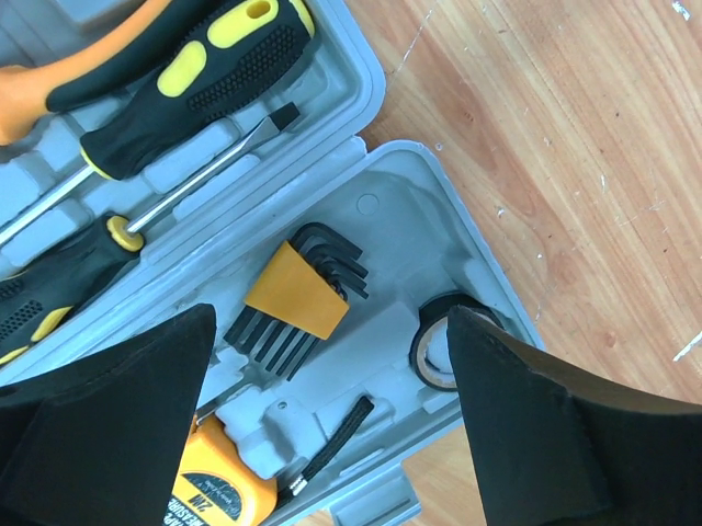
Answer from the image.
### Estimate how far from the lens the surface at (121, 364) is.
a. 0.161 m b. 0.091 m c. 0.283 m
b

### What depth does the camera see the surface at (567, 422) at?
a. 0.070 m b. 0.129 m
a

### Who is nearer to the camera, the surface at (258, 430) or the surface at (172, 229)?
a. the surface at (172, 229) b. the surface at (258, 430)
a

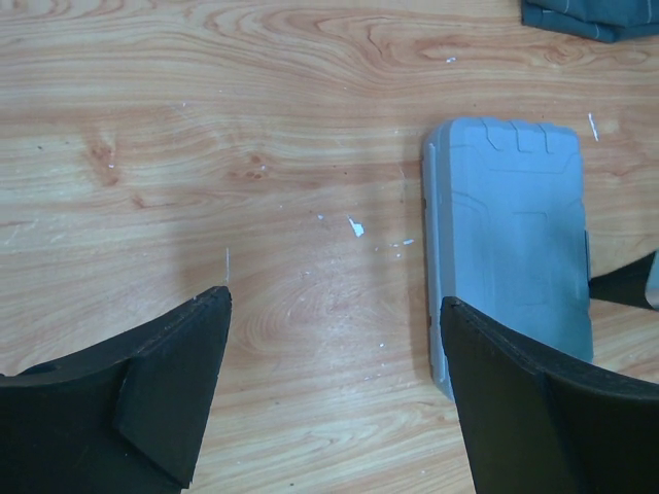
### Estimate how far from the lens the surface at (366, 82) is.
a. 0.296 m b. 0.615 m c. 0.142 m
a

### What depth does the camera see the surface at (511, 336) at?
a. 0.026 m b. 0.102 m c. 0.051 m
b

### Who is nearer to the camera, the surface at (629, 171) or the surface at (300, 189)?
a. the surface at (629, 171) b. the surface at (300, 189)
b

